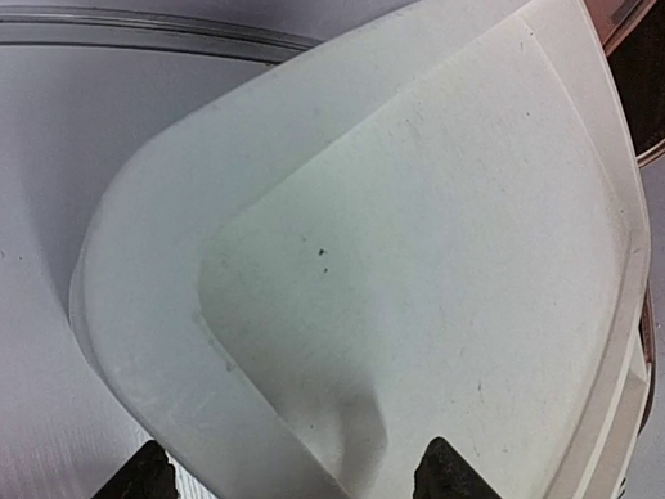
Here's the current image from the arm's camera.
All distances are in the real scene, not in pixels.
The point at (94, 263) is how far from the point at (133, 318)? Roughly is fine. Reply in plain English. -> The direct distance between the point at (133, 318) and the point at (94, 263) works out to 1cm.
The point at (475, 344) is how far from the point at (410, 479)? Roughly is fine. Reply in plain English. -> The direct distance between the point at (410, 479) and the point at (475, 344) works out to 5cm.
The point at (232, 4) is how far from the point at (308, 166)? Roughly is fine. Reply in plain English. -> The direct distance between the point at (308, 166) and the point at (232, 4) works out to 35cm.
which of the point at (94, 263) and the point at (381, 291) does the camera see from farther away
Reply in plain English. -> Out of the point at (94, 263) and the point at (381, 291), the one further from the camera is the point at (381, 291).
